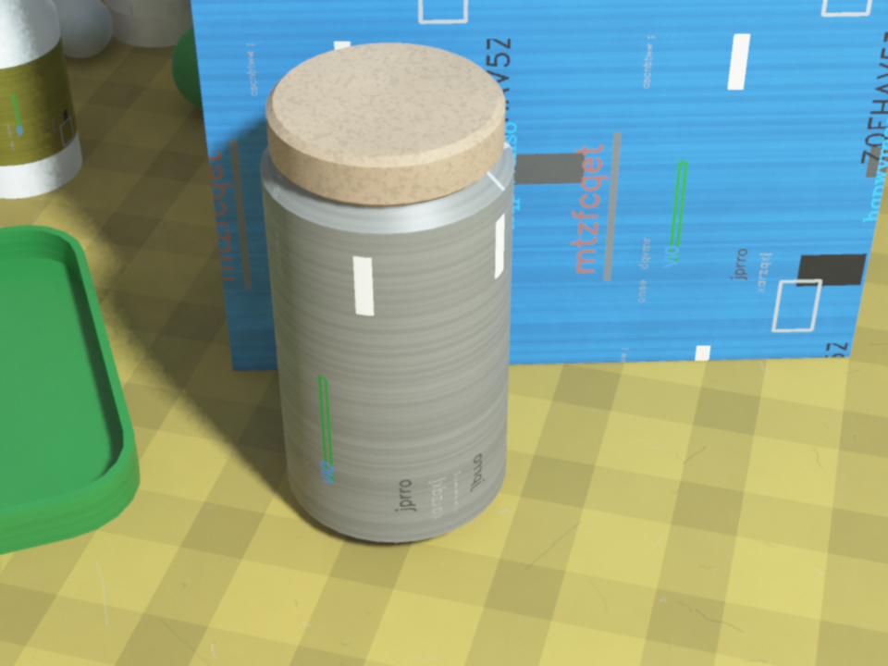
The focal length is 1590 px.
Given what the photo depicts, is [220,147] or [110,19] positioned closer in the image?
[220,147]

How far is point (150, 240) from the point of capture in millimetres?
607

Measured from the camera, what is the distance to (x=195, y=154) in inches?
25.78

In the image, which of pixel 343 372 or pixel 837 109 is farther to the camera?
pixel 837 109

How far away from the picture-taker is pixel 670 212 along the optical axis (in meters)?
0.509

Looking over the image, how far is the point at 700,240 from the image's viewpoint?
51.6 cm

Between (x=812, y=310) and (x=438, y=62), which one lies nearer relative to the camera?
(x=438, y=62)

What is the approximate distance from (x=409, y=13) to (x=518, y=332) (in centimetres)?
12.4

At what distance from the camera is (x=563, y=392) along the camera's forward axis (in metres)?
0.535

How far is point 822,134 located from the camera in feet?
1.615

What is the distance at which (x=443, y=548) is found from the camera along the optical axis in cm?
47.9

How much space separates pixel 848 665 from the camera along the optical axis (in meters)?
0.443

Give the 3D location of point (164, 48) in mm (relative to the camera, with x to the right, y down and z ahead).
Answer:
(-128, -130, 727)

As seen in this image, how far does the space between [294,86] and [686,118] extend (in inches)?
5.17

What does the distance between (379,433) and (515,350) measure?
0.107 m

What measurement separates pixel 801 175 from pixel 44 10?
0.956 ft

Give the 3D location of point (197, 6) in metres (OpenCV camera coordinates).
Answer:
(-0.071, -0.095, 0.459)
